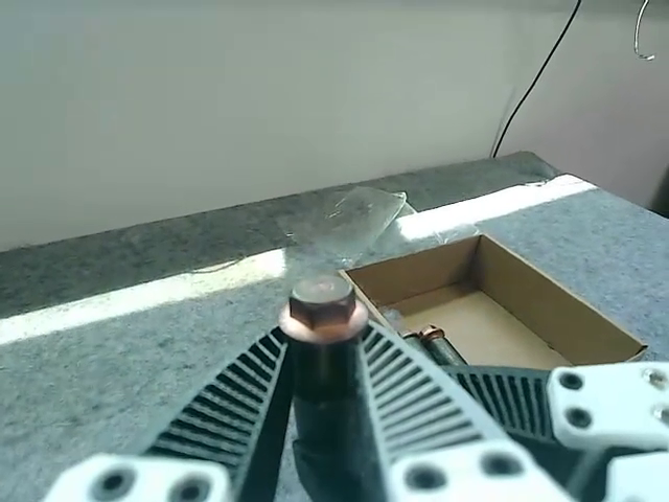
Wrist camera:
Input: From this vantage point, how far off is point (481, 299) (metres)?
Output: From the lens, point (481, 299) is about 0.416 metres away.
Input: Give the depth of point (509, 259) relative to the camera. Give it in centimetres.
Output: The range from the camera to point (509, 259) is 39.2 centimetres.
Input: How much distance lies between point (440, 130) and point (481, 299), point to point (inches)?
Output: The 3D distance between point (440, 130) and point (481, 299) comes to 12.0 inches.
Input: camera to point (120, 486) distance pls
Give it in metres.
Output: Point (120, 486) is at a depth of 0.071 metres.
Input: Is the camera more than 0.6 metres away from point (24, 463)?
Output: No
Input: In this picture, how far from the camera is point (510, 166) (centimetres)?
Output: In this image, the depth of point (510, 166) is roughly 70.1 centimetres.
